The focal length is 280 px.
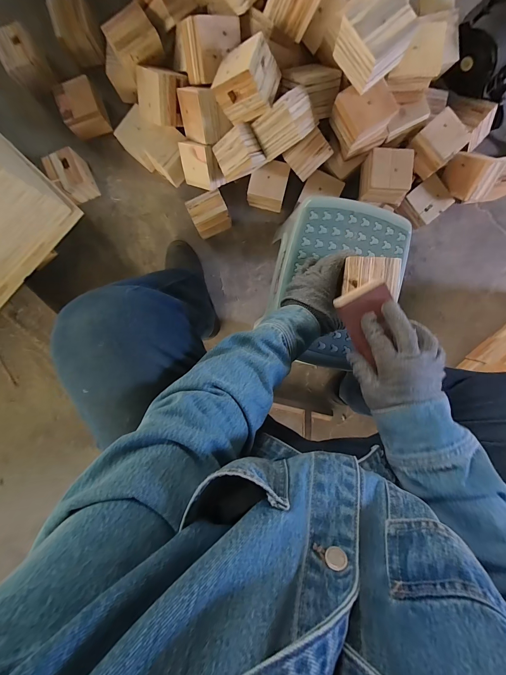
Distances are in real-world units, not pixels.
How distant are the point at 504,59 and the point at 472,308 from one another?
0.588 m

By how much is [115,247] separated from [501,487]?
1000 millimetres

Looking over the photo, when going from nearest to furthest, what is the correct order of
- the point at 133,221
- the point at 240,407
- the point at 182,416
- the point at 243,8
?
the point at 182,416, the point at 240,407, the point at 243,8, the point at 133,221

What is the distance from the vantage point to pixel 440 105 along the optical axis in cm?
70.8

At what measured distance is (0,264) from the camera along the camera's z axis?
702 millimetres

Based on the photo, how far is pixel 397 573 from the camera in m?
0.218

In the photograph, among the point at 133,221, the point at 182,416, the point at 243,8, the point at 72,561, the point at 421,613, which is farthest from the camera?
the point at 133,221

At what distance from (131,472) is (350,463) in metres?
0.205

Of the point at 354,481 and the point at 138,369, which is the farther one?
the point at 138,369

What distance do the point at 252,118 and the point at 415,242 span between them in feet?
1.862

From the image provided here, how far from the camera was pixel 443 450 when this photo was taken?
33.5 centimetres

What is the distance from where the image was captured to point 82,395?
12.69 inches

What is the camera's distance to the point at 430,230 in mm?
822

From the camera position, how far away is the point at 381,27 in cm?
48.5

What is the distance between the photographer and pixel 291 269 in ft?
1.732

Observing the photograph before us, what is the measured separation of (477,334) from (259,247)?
0.705m

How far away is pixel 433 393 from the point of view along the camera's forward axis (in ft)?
1.183

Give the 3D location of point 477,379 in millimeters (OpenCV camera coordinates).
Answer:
(364, 68, 459)

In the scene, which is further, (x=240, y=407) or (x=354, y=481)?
(x=240, y=407)

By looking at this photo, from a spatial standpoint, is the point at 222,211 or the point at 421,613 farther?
the point at 222,211

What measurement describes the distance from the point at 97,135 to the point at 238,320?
0.663m

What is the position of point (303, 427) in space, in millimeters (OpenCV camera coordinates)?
(144, 255, 804)

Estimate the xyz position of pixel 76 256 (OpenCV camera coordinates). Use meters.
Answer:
(-0.536, -0.246, 0.861)
